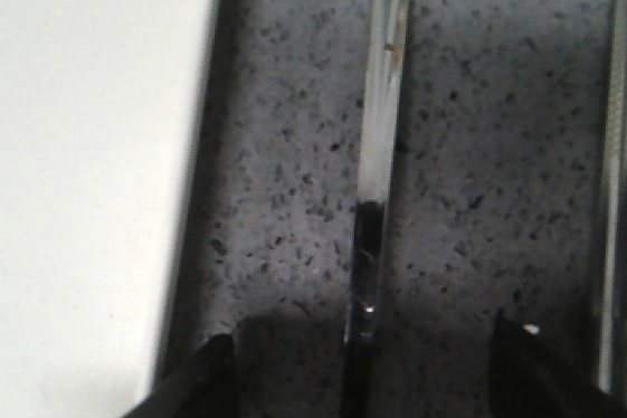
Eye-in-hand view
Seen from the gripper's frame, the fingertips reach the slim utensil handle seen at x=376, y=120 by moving 0.002 m to the right, 0.047 m up and 0.031 m forward.
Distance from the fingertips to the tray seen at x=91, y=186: 0.077 m.
